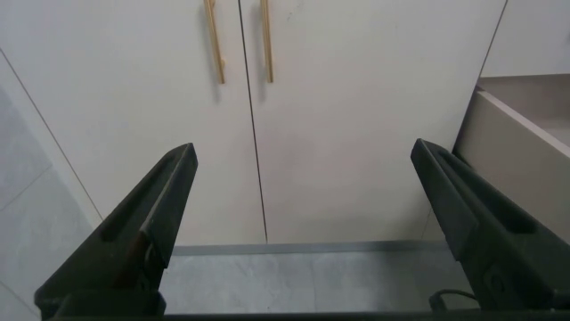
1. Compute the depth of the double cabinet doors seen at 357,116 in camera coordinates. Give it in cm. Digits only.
54.0
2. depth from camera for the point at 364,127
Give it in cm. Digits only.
55.4
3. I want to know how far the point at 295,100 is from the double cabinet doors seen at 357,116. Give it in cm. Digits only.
12.1
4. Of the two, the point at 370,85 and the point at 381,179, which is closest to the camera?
point at 370,85
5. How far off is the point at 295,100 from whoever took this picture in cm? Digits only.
52.0
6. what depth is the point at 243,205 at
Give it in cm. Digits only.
67.3
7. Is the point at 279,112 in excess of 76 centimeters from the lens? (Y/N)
N
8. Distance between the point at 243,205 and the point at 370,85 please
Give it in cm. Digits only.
37.7
